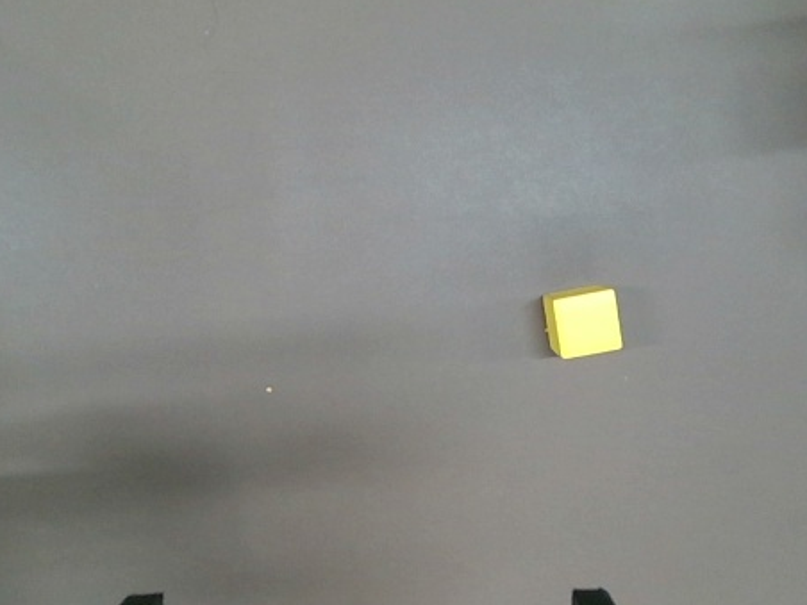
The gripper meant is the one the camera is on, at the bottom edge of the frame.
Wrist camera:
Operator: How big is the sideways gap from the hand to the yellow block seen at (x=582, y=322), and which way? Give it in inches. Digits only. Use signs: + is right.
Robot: +5.8
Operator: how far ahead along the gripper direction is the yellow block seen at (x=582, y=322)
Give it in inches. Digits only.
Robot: 15.4
